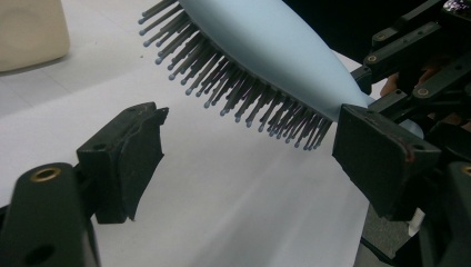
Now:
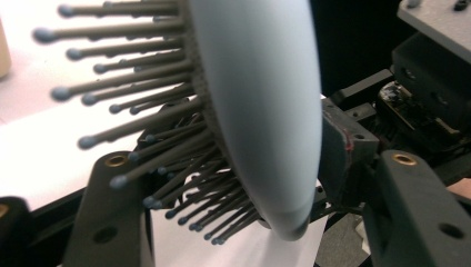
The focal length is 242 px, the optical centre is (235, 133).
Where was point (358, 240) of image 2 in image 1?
[403, 226]
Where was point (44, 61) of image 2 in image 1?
[95, 43]
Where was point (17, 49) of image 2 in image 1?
[72, 34]
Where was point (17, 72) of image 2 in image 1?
[74, 53]
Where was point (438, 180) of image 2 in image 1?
moved
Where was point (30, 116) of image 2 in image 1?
[89, 88]
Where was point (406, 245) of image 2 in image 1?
on the gripper
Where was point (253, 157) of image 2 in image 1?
moved
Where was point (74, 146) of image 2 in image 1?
hidden
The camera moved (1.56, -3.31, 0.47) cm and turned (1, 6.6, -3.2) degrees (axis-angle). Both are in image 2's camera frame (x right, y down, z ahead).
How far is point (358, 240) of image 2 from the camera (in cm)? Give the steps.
In image 1: (403, 226)
Lens distortion: small
With the camera's turn undone = (403, 226) rotated by (-1, -6.6, 3.2) degrees = (361, 232)
Parallax in y = 232 − 240 = -8 px, too small to triangulate
Estimated depth ≈ 106.2 cm
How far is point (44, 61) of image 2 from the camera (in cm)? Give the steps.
In image 1: (95, 43)
Lens distortion: small
With the camera's turn undone = (95, 43) rotated by (-1, -6.6, 3.2) degrees = (62, 32)
Parallax in y = 32 − 61 = -29 px
Pixels from centre = 32 − 133 = -101 px
Depth = (focal length × move down − pixels from centre × move ahead) ÷ parallax = (242 × (-3.31) − (-101) × 0.47) ÷ (-29) = (-801.02 − (-47.47)) ÷ (-29) = -753.55 ÷ (-29) = 26.0 cm
